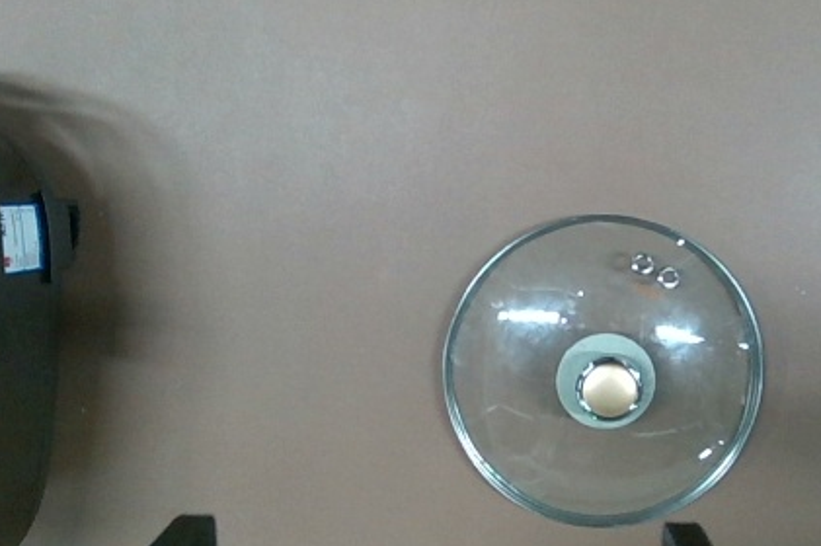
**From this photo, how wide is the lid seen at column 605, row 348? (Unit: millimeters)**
roughly 240 mm

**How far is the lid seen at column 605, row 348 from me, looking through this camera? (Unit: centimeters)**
It's 54 cm away.

